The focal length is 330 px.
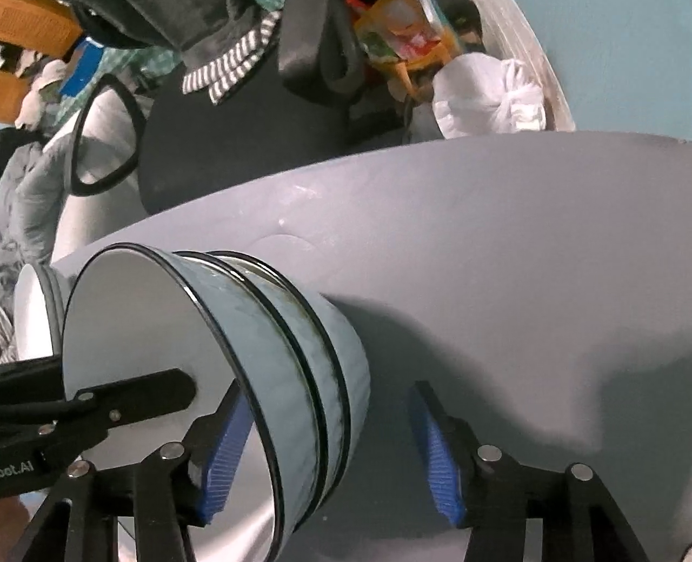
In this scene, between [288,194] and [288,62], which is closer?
[288,194]

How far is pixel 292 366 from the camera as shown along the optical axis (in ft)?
0.249

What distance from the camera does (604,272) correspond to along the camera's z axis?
11.0 centimetres

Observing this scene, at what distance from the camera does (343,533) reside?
148 mm

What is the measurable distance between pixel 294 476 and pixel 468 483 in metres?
0.042

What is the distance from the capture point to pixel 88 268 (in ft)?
0.279

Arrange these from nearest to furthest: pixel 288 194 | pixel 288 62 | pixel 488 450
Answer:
pixel 488 450
pixel 288 194
pixel 288 62

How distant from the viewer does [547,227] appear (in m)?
0.121

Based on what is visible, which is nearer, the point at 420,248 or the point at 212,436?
the point at 212,436

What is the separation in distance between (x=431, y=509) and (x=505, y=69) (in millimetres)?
533

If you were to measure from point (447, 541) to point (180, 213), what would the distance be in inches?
10.11

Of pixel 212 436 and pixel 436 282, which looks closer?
pixel 212 436

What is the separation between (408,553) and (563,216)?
18.5cm

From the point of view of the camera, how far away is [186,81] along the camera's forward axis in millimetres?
506

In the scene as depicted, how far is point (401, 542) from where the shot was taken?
135mm

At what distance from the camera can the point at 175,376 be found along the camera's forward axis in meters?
0.122

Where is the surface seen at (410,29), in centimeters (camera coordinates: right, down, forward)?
(12.6, -48.0, 49.1)

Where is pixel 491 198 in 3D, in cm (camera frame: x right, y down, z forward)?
(6.3, -3.7, 13.1)

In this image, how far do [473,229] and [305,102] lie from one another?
14.94 inches

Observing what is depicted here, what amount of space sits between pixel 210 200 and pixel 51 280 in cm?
19.2

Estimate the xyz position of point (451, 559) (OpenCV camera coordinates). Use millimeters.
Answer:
(59, 146, 124)

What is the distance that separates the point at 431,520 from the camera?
13.1 centimetres

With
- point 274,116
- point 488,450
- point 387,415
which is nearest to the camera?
point 488,450
